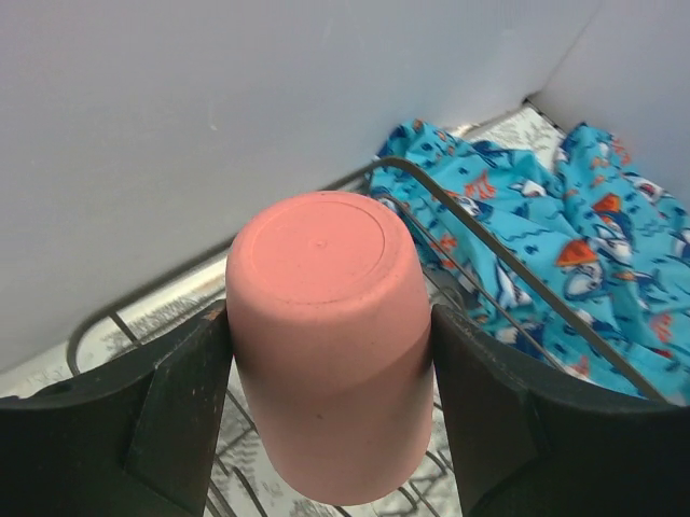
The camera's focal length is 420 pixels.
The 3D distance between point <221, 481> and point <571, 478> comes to 27.3 cm.
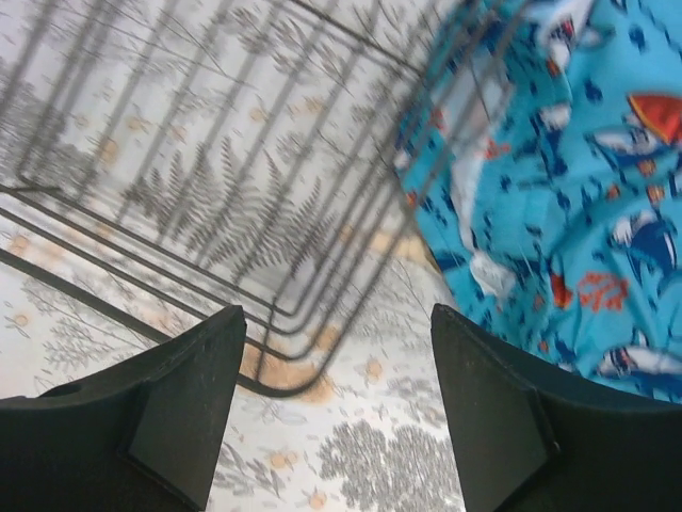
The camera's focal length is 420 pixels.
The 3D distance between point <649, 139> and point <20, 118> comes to 42.7 cm.
